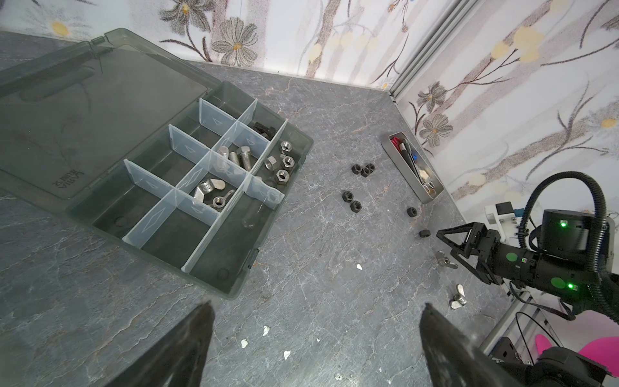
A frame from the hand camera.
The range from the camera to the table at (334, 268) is 381 millimeters.
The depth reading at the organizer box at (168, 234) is 291 millimeters.
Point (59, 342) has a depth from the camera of 214 millimeters.
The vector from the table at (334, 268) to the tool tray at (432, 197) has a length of 342 millimeters.
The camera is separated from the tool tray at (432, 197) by 562 millimeters.
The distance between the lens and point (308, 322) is 323 millimeters.
